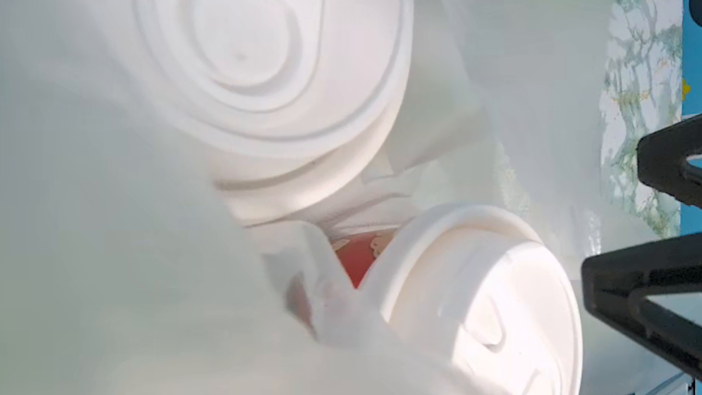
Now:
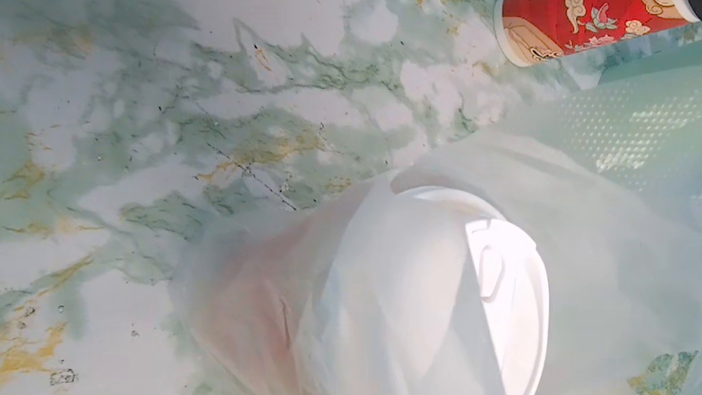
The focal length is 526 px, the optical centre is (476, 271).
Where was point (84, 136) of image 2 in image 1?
out of view
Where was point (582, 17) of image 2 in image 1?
out of view
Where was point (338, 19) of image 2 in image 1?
out of view
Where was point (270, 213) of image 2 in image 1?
out of view
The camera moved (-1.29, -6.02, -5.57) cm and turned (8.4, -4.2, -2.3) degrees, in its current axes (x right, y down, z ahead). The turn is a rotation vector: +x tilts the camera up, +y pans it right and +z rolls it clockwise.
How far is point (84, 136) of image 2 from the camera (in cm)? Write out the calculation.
Match in image 1: out of view, so can't triangulate
Estimated depth ≈ 24.4 cm
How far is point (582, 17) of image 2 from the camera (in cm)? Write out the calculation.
Match in image 1: out of view, so can't triangulate
Estimated depth ≈ 38.7 cm
